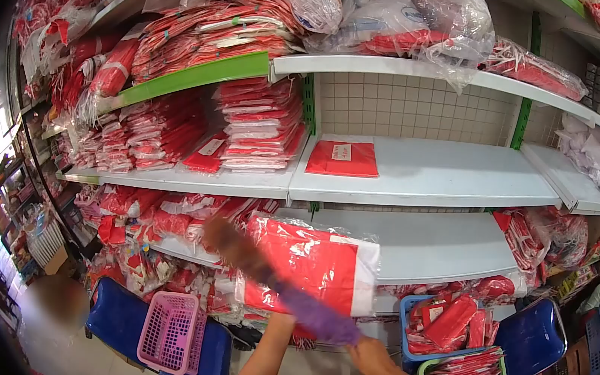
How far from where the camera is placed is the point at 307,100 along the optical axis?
2.472 ft

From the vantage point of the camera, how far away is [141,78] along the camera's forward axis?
19.59 inches

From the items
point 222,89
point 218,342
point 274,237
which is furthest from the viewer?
point 218,342

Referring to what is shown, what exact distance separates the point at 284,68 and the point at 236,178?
33.9 cm

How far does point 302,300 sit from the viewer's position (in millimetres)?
389

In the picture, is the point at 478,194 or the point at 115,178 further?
the point at 115,178

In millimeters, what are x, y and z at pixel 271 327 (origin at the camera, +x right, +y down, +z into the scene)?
(-63, 277, 398)

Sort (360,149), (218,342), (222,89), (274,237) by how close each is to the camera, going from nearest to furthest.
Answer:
(274,237) < (222,89) < (360,149) < (218,342)

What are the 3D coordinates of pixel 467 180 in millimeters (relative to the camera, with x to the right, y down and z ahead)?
(464, -13, 521)

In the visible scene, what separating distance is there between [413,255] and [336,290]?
483 mm

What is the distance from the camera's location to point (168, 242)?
920 mm

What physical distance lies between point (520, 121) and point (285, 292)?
104.0 cm

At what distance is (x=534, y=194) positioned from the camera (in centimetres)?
41.1

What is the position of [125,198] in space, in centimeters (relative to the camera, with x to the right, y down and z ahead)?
(-92.5, 7.0, 95.9)

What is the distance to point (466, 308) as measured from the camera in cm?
60.0

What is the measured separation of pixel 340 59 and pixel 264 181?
14.24 inches

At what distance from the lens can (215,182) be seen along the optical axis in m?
0.62

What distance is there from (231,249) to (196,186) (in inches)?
12.63

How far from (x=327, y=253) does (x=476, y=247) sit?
0.73 meters

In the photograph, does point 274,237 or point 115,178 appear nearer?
point 274,237

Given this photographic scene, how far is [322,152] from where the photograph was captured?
668 mm

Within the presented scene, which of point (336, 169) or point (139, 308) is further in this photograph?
point (139, 308)

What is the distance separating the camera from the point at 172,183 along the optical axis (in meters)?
0.64
